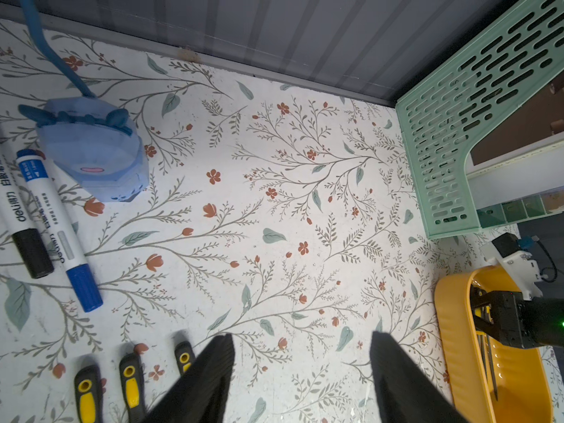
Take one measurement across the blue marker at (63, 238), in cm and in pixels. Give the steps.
True size ≈ 14.0 cm
Endpoints: (25, 149), (93, 309)
Apparent size = √((93 - 25)² + (309 - 149)²) = 174 px
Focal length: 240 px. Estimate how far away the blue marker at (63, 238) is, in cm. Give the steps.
Distance from the camera = focal length × true size / apparent size = 240 × 14.0 / 174 = 19.3 cm
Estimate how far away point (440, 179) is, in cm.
39.7
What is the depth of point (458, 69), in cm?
36.0
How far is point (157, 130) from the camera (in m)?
0.267
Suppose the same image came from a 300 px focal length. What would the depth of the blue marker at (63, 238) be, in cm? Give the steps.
Distance from the camera = focal length × true size / apparent size = 300 × 14.0 / 174 = 24.1 cm
